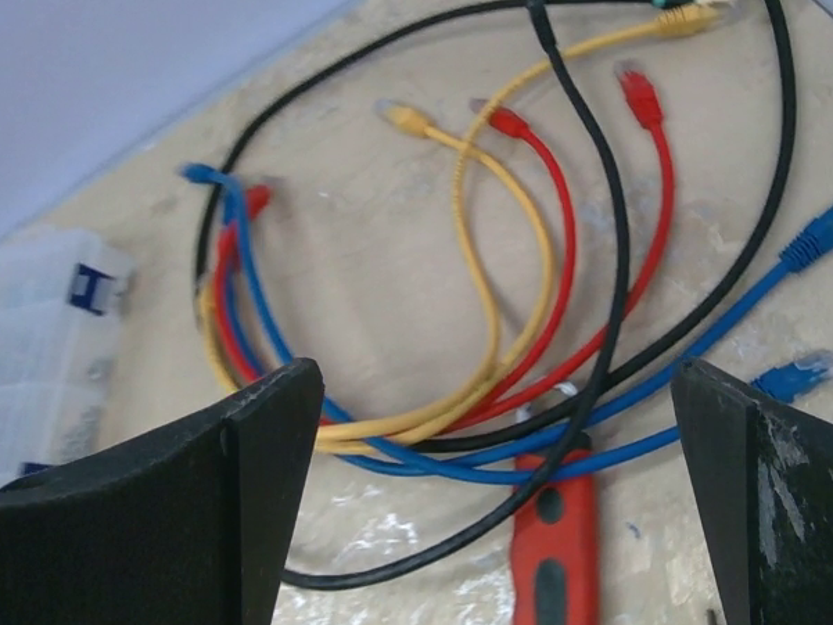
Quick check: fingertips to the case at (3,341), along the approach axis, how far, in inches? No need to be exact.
Close to 6 inches.
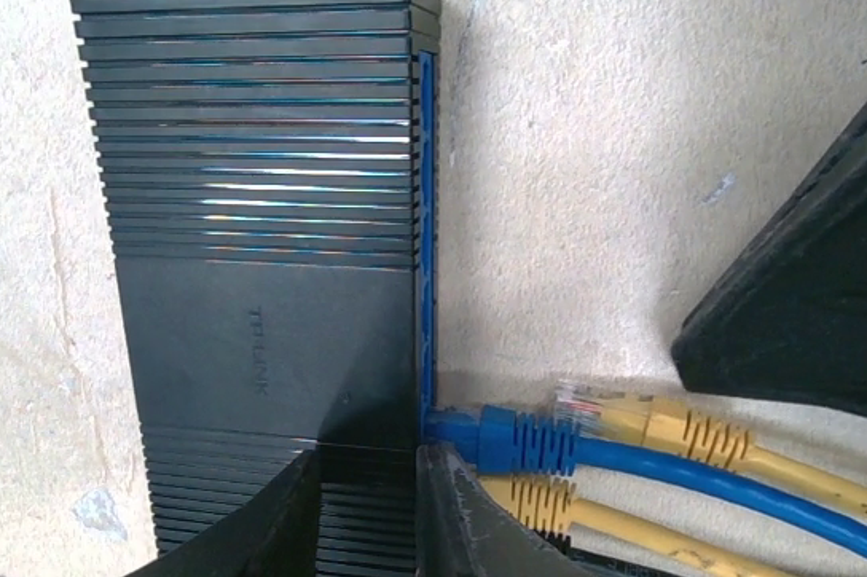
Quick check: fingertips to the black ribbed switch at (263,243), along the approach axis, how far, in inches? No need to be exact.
Close to 1 inch.
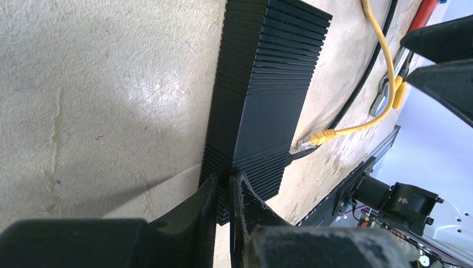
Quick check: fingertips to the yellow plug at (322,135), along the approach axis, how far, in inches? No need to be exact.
Close to 4 inches.
